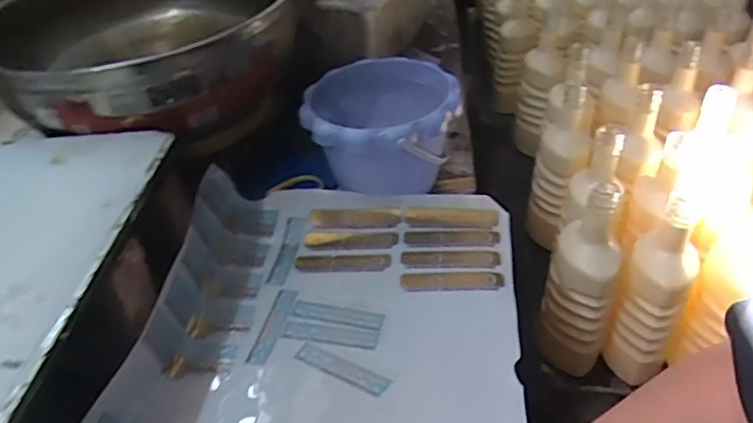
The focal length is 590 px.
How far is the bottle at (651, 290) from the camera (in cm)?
68.9
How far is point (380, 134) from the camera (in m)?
0.567
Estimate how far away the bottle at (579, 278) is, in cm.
68.4
